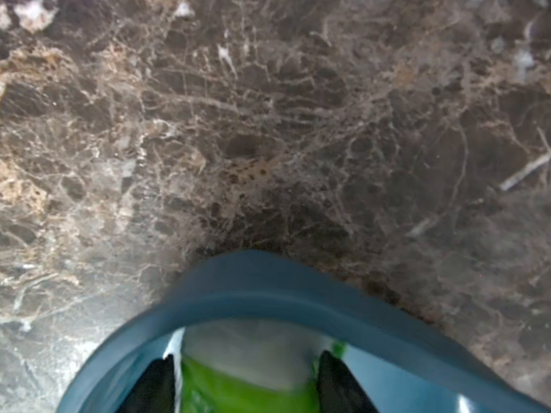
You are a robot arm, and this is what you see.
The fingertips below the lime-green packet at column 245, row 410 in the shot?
no
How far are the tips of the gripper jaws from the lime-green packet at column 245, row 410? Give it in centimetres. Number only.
1.7
